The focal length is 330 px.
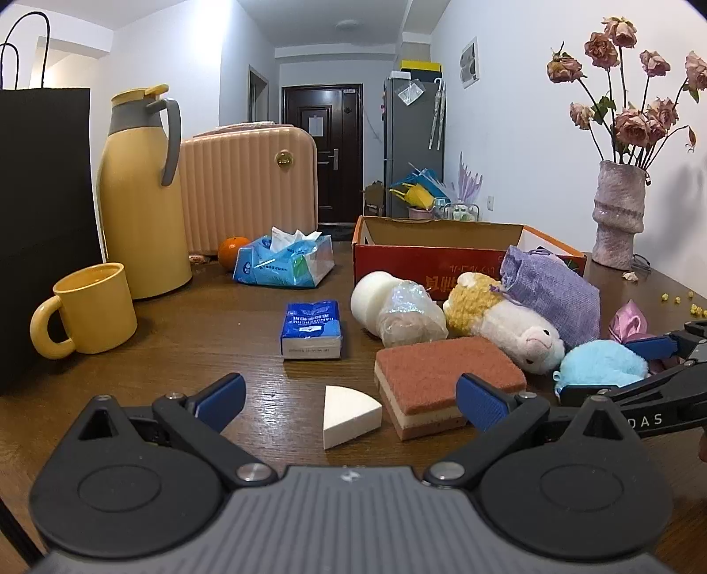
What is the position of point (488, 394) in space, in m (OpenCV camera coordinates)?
(0.051, 0.037, 0.111)

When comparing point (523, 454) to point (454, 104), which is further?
point (454, 104)

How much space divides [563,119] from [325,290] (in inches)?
48.61

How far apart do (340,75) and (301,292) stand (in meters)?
4.690

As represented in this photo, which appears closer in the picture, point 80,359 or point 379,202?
point 80,359

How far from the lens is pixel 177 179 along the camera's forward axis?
0.419m

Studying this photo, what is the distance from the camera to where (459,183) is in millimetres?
2452

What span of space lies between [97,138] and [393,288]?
3.600 m

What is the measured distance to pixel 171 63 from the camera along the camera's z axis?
2078mm

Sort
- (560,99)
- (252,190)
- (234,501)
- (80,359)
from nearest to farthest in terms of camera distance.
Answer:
1. (234,501)
2. (80,359)
3. (252,190)
4. (560,99)

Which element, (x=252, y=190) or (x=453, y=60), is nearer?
(x=252, y=190)

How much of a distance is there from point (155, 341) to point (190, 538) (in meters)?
0.331

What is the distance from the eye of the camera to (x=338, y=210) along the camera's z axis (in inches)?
187.95

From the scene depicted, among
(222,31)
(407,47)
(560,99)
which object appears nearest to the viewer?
(560,99)

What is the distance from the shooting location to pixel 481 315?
0.861 feet

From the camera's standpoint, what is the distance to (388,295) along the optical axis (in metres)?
0.300

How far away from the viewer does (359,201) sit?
4710 mm

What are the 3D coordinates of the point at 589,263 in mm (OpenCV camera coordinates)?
(533, -70, 600)

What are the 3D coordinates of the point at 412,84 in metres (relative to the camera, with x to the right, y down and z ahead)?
(0.565, -1.971, 2.600)

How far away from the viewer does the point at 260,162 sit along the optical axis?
52.0 cm

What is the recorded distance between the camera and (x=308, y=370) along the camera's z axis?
0.277m

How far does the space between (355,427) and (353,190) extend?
473.4 cm

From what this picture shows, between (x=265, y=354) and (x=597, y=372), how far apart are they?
286 millimetres
